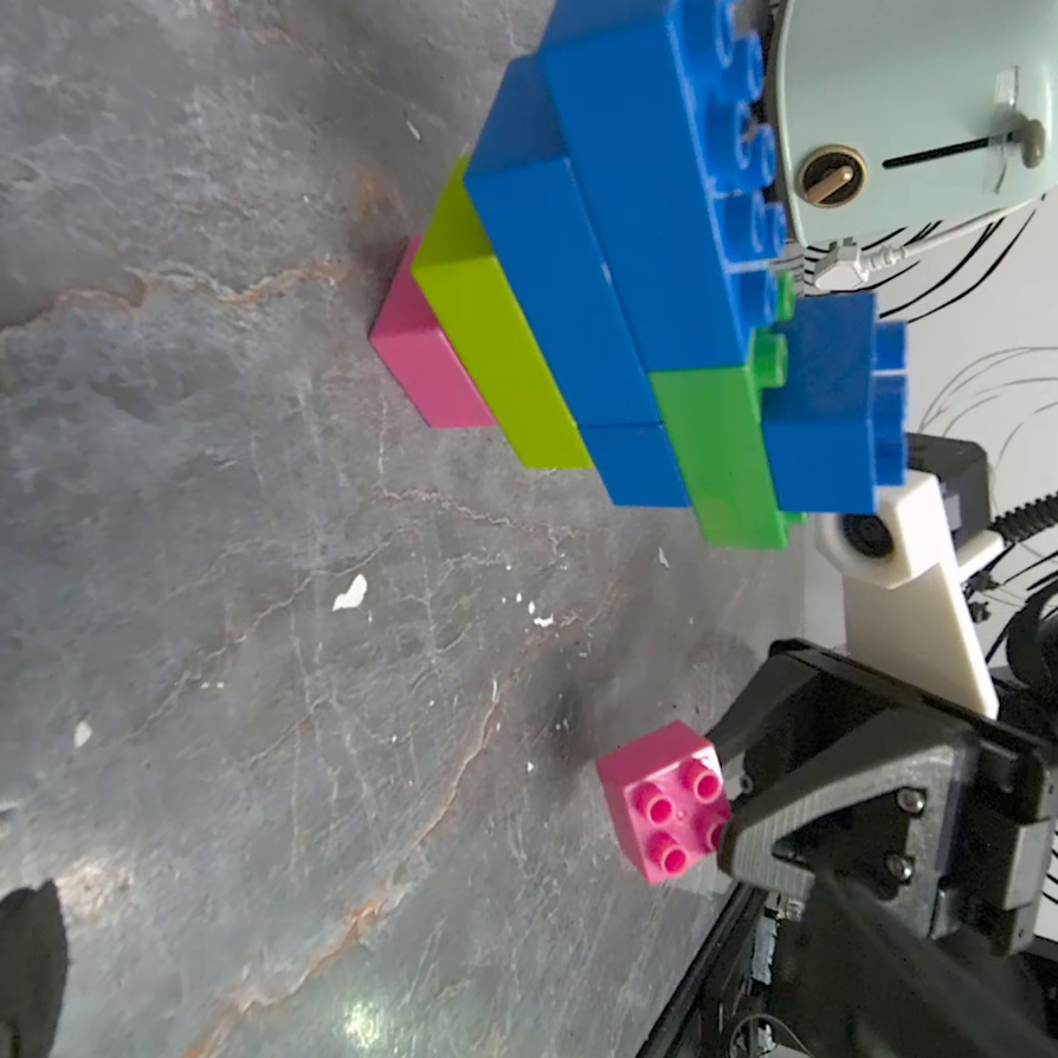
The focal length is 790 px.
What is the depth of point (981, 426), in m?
0.678
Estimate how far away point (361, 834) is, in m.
0.172
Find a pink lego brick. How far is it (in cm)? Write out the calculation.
Pixel: (668, 810)
Edges: (614, 829), (719, 777)
Span in pixels = √((719 − 614)² + (829 − 777)²) = 117 px
True span ≈ 3.6 cm
Distance from the camera = focal length × true span ÷ span in pixels = 790 × 3.6 ÷ 117 = 24.3 cm
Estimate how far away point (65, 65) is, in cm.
11.6
